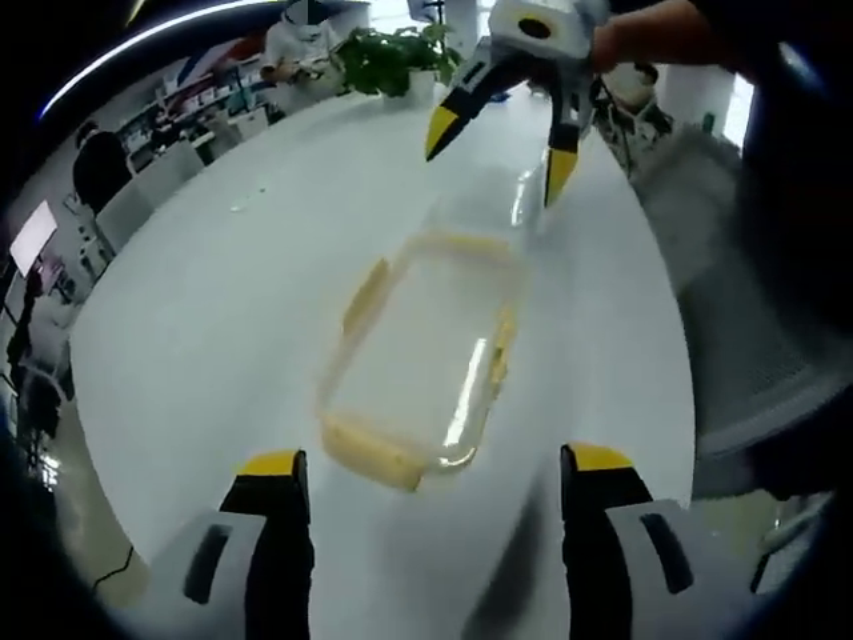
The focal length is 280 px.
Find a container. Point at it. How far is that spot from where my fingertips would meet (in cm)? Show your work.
Where the fingertips would meet: at (429, 429), depth ≈ 12.4 cm
Container: at (413, 379), depth ≈ 18.1 cm
Ahead = object depth − fingertip depth = 18.1 − 12.4 = 5.7 cm
Right of the fingertips ≈ -1.1 cm
Down from the fingertips ≈ -1.2 cm
Distance = √(ahead² + right² + down²) = √(5.7² + (-1.1)² + (-1.2)²) = 5.9 cm
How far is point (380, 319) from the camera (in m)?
0.209
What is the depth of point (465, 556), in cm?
11.5
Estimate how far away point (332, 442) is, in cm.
15.6
